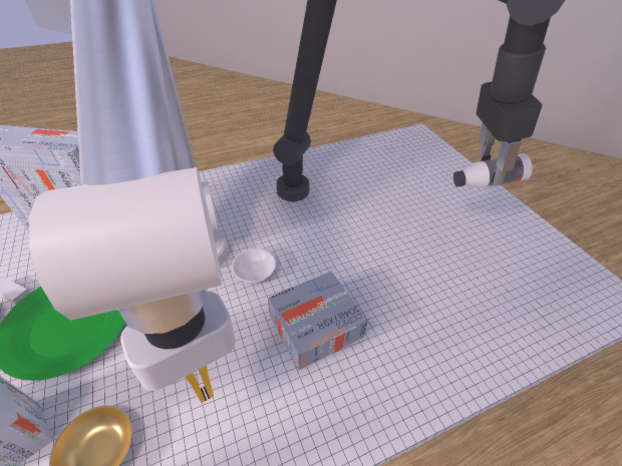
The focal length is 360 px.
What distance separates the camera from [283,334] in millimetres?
624

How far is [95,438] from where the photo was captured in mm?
527

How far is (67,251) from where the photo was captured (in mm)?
220

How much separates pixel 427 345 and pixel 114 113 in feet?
1.965

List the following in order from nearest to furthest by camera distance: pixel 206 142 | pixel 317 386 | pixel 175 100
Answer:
pixel 175 100
pixel 317 386
pixel 206 142

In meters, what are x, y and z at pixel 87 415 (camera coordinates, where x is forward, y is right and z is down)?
(0.531, -0.333, 0.273)

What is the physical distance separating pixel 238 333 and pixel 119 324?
0.698 feet

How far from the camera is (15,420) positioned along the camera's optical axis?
0.458m

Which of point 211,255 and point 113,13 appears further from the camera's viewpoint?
point 113,13

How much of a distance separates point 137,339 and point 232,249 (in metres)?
0.471

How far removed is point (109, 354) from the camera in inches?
24.51

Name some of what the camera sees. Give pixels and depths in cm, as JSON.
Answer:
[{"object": "bowl", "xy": [92, 443], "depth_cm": 52.2}, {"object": "plate", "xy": [50, 339], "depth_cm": 63.5}, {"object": "bottle", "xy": [487, 170], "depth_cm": 66.8}, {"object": "box", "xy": [316, 319], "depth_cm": 61.6}]

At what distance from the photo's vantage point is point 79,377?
593mm

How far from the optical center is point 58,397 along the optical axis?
57.0 cm

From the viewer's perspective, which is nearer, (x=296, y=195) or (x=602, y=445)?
(x=296, y=195)

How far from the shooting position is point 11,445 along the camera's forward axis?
0.475 m

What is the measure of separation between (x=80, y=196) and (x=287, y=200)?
2.256ft

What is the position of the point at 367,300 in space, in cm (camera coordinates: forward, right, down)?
(71.4, 11.3, 13.5)
